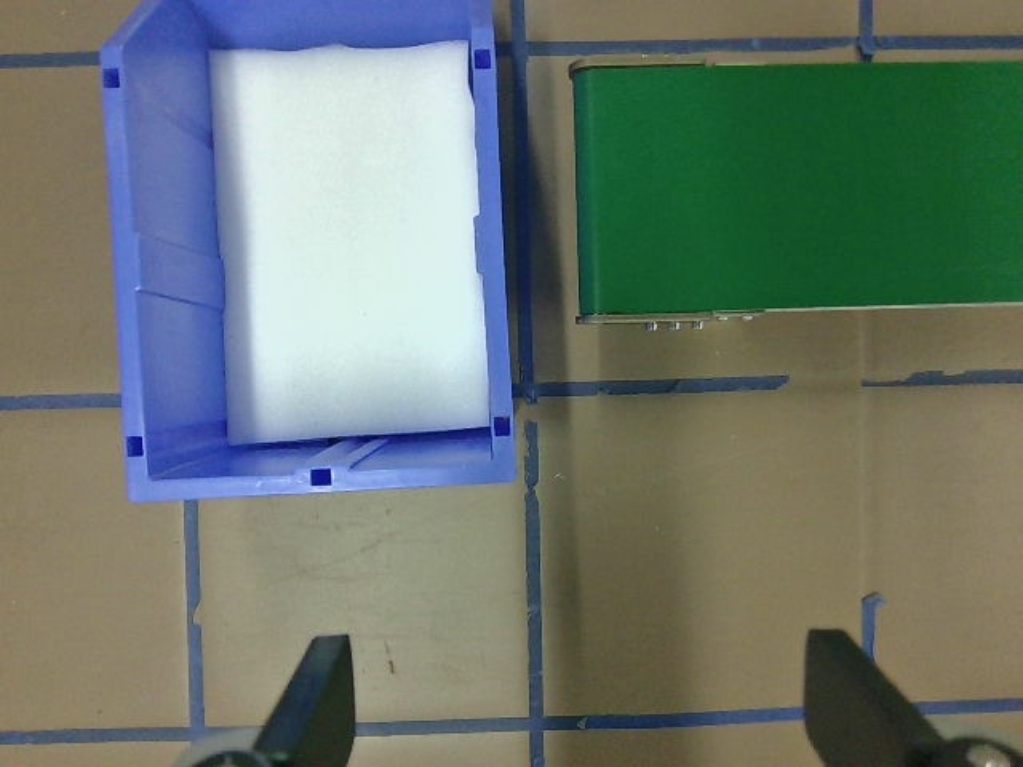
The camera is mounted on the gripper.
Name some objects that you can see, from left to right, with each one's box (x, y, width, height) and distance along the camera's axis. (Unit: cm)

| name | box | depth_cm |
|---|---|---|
| blue plastic bin | [101, 0, 415, 500] | 41.6 |
| white foam sheet | [209, 42, 280, 402] | 48.5 |
| green box | [572, 58, 451, 263] | 44.9 |

